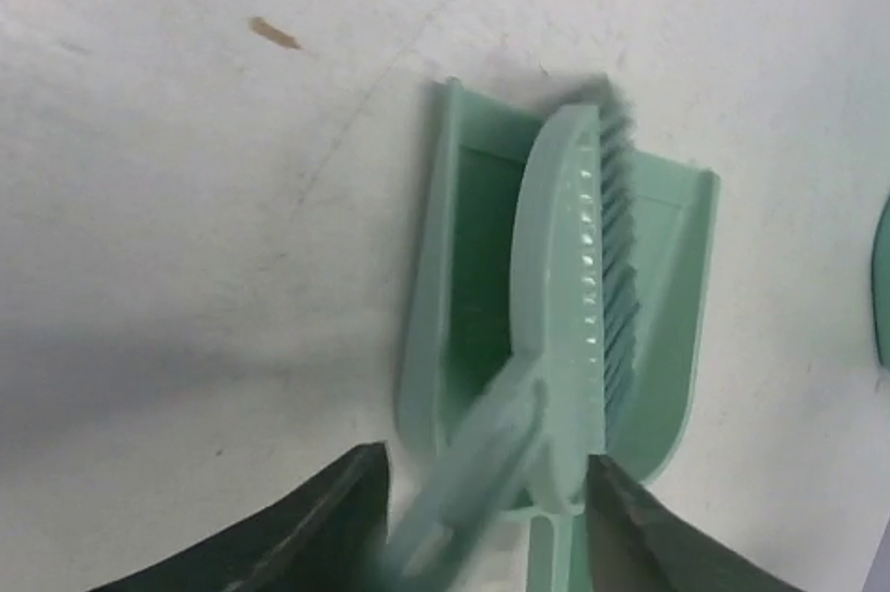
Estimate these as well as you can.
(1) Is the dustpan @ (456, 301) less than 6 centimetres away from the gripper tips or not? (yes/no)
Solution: No
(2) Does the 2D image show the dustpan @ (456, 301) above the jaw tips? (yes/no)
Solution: Yes
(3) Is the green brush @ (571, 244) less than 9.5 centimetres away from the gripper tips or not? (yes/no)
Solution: Yes
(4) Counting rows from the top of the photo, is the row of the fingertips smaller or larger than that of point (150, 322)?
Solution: Larger
